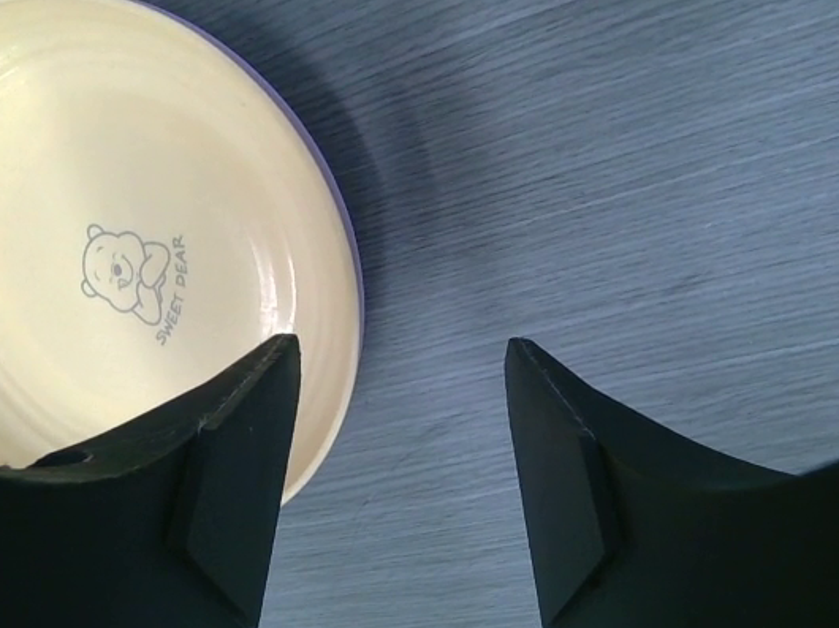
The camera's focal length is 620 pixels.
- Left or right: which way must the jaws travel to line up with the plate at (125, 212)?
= left
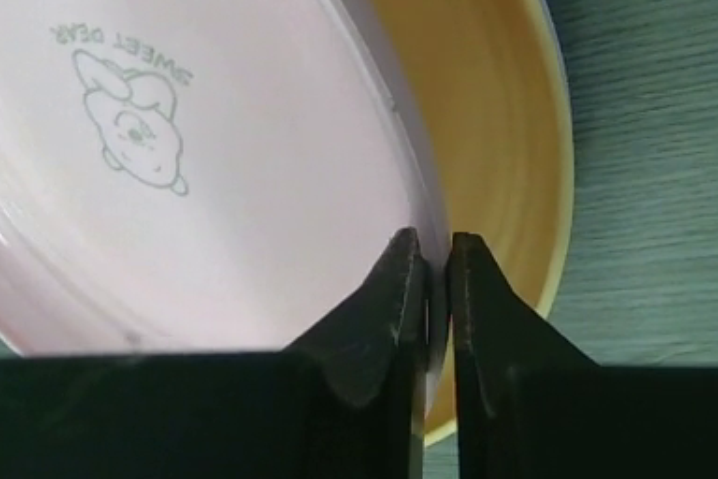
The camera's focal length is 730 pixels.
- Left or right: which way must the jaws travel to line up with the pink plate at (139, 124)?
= left
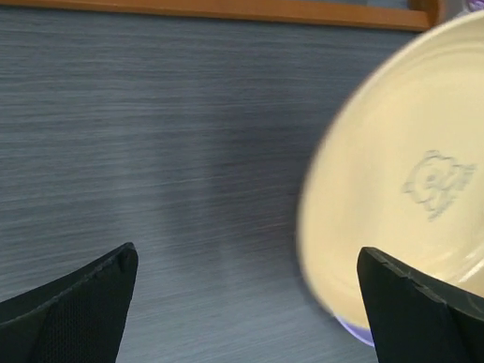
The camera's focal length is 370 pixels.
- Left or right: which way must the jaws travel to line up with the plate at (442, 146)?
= right
